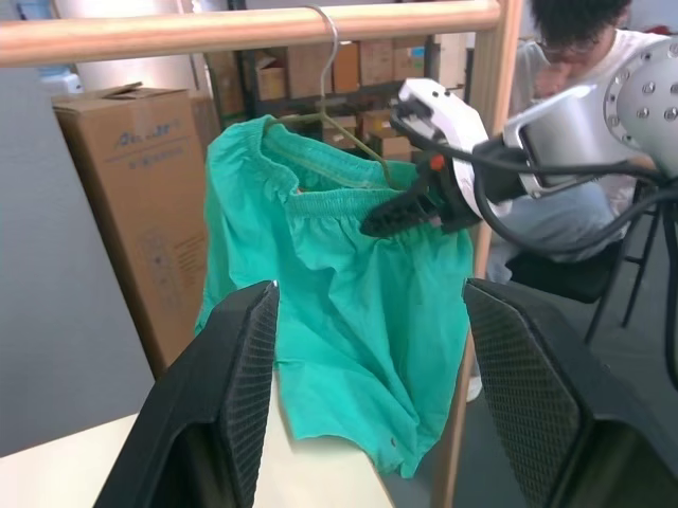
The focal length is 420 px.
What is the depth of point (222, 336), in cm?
7.4
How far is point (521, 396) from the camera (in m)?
0.07
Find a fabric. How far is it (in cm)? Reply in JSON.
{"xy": [373, 320], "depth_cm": 36.6}
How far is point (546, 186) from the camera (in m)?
0.26
